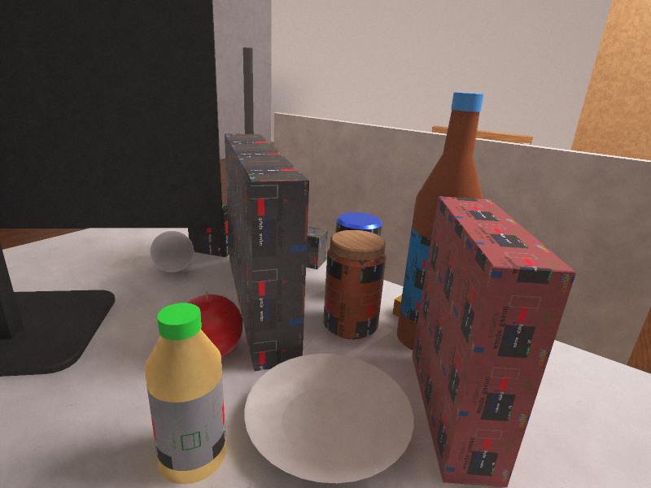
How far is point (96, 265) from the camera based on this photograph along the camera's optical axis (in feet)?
2.22

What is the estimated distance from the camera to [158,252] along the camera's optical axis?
63.1cm

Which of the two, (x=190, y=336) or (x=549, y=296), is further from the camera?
(x=190, y=336)

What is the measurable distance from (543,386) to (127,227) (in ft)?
1.66

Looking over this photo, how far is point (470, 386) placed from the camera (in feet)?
1.00

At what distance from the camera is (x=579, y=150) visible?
2282 mm

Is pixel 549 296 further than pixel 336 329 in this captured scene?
No

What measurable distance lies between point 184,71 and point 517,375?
40.8cm

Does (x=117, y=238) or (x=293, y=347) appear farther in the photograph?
(x=117, y=238)

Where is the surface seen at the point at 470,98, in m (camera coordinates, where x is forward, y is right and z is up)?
(0.411, 0.145, 0.145)

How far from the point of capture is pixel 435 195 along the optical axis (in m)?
0.44

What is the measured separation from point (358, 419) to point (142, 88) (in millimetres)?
394

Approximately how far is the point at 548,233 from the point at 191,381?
0.78 metres

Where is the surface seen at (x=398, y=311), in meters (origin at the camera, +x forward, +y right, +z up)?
(0.577, 0.102, -0.094)

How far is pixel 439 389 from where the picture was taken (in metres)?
0.37

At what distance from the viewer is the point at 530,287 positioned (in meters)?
0.27

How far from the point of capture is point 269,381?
16.56 inches
